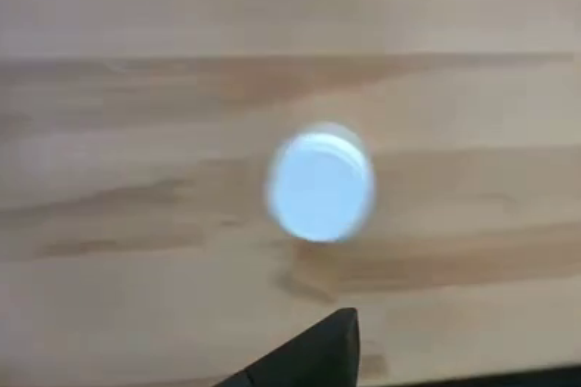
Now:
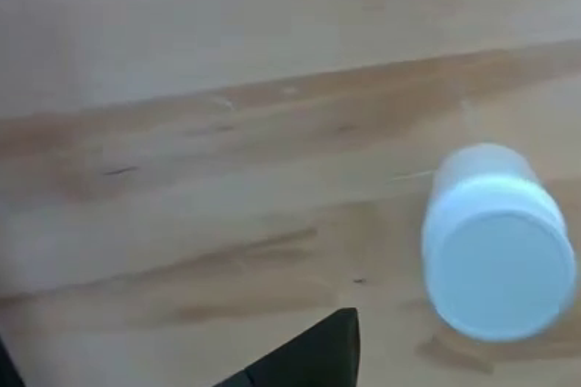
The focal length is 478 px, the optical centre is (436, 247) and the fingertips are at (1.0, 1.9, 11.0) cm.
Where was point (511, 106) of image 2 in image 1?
[347, 96]
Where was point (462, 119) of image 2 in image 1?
[312, 103]
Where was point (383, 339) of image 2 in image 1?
[243, 272]
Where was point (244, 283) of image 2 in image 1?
[128, 221]
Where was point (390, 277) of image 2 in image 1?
[252, 221]
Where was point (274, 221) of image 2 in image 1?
[159, 169]
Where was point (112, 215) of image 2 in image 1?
[9, 154]
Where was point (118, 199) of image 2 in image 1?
[17, 141]
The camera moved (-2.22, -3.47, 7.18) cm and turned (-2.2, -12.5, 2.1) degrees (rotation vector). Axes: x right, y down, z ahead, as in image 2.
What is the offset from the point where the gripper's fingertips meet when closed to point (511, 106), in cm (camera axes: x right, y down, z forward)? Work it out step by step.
In image 1: (347, 96)
Lens distortion: small
With the camera's turn undone = (347, 96) rotated by (2.2, 12.5, -2.1) degrees = (446, 80)
Disparity in x = 446 − 511 = -65 px
Pixels from centre = 446 − 436 = 10 px
Depth = (focal length × move right − pixels from centre × move ahead) / disparity = (478 × (-2.22) − 10 × 7.18) / (-65) = (-1061.16 − 71.8) / (-65) = -1132.96 / (-65) = 17.4 cm
Right of the camera = (x − centre x) × depth / focal length = (511 − 436) × 17.4 / 478 = 2.7 cm
Down from the camera = (y − centre y) × depth / focal length = (106 − 247) × 17.4 / 478 = -5.1 cm
From the fingertips = (right, down, depth) − fingertips = (2.7, -5.1, 17.4) − (1.0, 1.9, 11.0) = (1.7, -7.0, 6.4) cm
If I closed now, would that point be between the fingertips? no
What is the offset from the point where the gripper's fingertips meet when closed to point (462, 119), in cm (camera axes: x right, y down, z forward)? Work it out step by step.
In image 1: (312, 103)
Lens distortion: small
With the camera's turn undone = (312, 103) rotated by (2.2, 12.5, -2.1) degrees = (413, 90)
Disparity in x = 413 − 462 = -49 px
Pixels from centre = 413 − 436 = -23 px
Depth = (focal length × move right − pixels from centre × move ahead) / disparity = (478 × (-2.22) − (-23) × 7.18) / (-49) = (-1061.16 − (-165.14)) / (-49) = -896.02 / (-49) = 18.3 cm
Right of the camera = (x − centre x) × depth / focal length = (462 − 436) × 18.3 / 478 = 1.0 cm
Down from the camera = (y − centre y) × depth / focal length = (119 − 247) × 18.3 / 478 = -4.9 cm
From the fingertips = (right, down, depth) − fingertips = (1.0, -4.9, 18.3) − (1.0, 1.9, 11.0) = (0.0, -6.8, 7.3) cm
If I closed now, would that point be between the fingertips? no
